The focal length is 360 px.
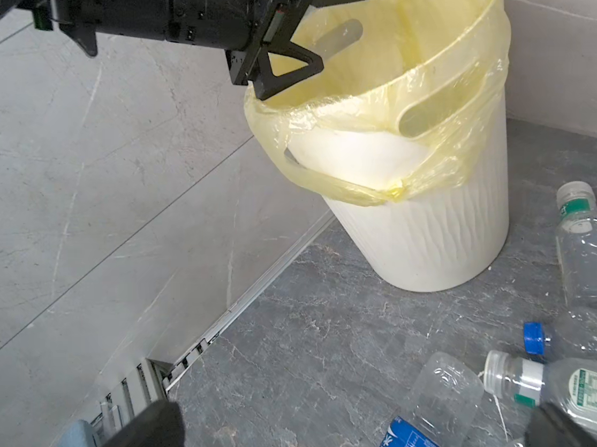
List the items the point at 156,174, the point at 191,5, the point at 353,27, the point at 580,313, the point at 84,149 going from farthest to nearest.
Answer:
the point at 156,174
the point at 84,149
the point at 353,27
the point at 580,313
the point at 191,5

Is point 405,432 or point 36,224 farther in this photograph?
point 36,224

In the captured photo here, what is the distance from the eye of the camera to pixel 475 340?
1.312 feet

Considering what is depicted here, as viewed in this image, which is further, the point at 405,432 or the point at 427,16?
the point at 427,16

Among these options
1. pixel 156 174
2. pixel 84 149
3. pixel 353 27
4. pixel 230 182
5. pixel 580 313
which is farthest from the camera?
pixel 230 182

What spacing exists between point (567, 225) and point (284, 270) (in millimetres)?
429

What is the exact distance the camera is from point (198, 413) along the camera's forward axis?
0.544 metres

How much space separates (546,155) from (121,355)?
2.435ft

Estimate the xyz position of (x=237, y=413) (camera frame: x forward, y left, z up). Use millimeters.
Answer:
(510, 76, -238)

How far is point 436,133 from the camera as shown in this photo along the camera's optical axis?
28.4cm

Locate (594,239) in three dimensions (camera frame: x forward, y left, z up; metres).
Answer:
(0.339, -0.316, -0.016)

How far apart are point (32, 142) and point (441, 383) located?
1.801 feet

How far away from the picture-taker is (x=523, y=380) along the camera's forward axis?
31.3 centimetres

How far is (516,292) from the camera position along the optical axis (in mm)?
407

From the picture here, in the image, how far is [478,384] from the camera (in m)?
0.365

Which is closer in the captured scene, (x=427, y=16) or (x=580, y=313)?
(x=580, y=313)

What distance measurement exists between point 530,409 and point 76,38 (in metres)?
0.471

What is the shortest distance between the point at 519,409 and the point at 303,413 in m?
0.250

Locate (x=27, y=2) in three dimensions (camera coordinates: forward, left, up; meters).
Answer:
(0.207, 0.137, 0.108)

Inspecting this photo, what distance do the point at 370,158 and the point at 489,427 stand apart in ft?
0.931

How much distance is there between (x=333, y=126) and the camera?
28.0 cm

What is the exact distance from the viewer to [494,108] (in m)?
0.277

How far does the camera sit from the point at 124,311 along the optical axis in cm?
62.3
